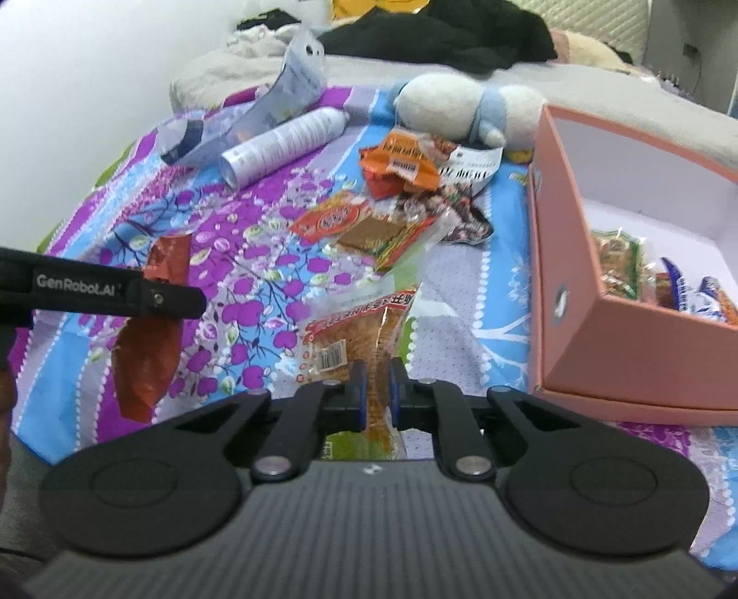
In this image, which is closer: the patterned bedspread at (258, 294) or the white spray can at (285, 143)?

the patterned bedspread

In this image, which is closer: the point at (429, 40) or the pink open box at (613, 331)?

the pink open box at (613, 331)

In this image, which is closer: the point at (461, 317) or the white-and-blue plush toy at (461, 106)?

the point at (461, 317)

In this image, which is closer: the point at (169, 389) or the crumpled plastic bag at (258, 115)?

the point at (169, 389)

